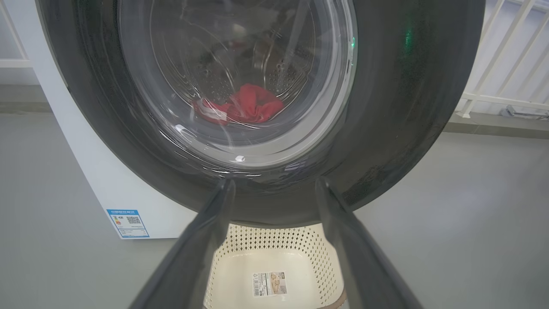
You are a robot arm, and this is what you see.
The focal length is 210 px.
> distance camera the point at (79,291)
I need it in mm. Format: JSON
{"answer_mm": 445}
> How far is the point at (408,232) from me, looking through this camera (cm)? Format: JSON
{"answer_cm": 65.5}
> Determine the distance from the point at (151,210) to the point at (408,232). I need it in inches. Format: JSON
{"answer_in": 29.3}
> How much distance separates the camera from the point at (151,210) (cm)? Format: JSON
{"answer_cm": 48.8}
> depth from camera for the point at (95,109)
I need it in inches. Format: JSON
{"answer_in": 11.8}
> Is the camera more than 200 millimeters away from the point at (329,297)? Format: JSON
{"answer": true}
